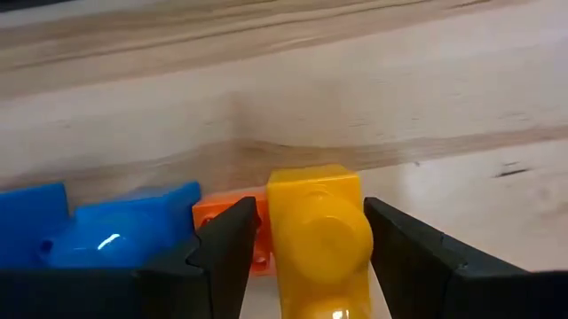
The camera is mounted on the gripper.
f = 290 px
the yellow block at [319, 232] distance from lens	7.6 centimeters
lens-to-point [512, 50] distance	12.4 centimeters
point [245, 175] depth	12.9 centimeters
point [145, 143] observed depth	12.8 centimeters
